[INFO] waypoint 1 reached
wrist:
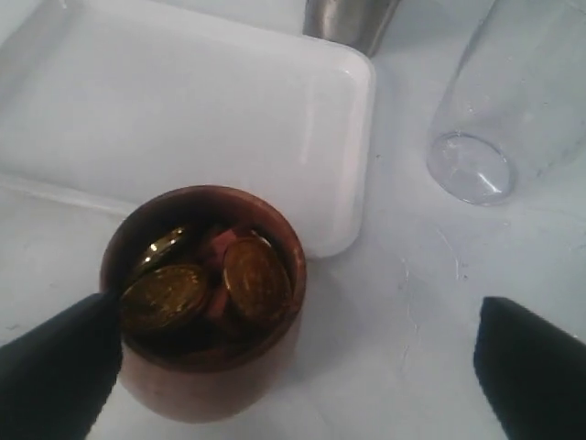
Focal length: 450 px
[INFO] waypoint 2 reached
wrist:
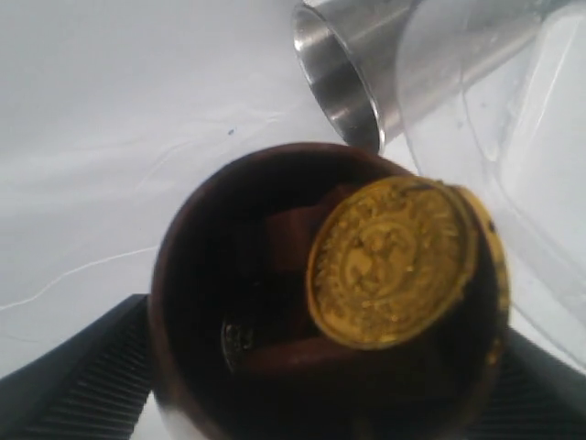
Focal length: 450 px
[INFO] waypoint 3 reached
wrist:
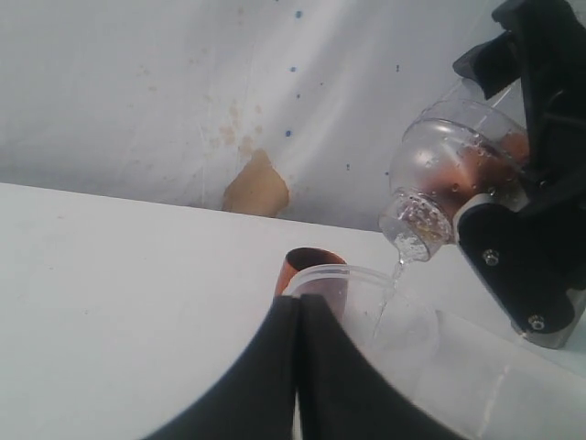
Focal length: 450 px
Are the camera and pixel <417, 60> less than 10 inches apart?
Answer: Nope
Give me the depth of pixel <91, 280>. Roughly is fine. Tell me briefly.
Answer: Depth: 19 inches.
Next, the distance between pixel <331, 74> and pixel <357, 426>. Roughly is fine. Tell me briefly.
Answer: 26 inches or so.
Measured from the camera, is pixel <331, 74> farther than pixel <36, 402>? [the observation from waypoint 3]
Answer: Yep
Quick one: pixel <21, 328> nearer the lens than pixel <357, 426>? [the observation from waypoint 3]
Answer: Nope
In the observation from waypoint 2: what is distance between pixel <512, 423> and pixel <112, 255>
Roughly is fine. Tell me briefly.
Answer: Roughly 22 inches in a straight line.
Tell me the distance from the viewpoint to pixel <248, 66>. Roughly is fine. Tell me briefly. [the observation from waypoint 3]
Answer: 27 inches or so.
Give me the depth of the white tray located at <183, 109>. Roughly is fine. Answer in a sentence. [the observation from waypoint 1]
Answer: I'd say 11 inches.
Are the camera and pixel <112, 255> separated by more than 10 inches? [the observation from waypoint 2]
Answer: Yep
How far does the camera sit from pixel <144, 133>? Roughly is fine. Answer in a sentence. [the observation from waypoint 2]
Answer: Pixel <144, 133> sits about 23 inches away.
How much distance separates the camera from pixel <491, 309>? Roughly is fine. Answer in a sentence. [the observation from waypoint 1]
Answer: Its depth is about 4 inches.
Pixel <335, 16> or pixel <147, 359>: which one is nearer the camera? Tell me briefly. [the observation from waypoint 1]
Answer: Pixel <147, 359>, by the look of it.
